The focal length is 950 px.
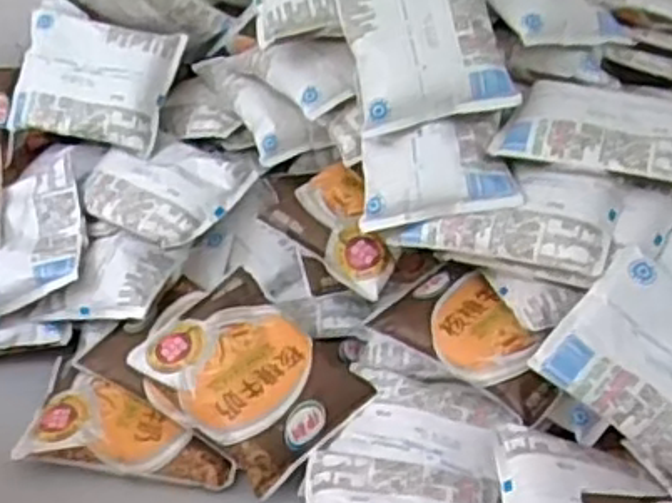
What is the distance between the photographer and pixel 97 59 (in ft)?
2.298

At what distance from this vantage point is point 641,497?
0.505 meters

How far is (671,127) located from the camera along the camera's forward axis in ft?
1.906

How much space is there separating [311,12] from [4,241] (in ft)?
0.859

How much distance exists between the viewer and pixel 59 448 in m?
0.553

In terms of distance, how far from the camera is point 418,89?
583 mm

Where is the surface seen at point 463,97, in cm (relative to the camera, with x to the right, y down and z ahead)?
(7.8, -9.4, 58.8)

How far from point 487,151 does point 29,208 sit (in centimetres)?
32.1

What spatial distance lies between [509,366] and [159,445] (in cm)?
21.1

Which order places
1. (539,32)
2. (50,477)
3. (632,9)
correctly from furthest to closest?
(632,9)
(539,32)
(50,477)

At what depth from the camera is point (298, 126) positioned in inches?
26.67

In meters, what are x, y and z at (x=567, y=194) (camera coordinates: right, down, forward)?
(0.136, -0.033, 0.564)

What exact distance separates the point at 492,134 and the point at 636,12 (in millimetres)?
211

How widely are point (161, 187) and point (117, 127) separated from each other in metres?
0.066

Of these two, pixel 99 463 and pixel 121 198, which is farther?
pixel 121 198

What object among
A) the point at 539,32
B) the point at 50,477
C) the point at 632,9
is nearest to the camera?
the point at 50,477

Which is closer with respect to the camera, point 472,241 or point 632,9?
point 472,241

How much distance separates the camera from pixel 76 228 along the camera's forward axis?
65.5 centimetres

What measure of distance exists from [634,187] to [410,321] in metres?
0.155

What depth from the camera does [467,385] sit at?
22.76 inches

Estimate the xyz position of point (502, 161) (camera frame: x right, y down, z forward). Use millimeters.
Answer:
(101, -55, 585)

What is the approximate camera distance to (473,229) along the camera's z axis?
0.570m

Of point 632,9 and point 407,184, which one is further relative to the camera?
point 632,9
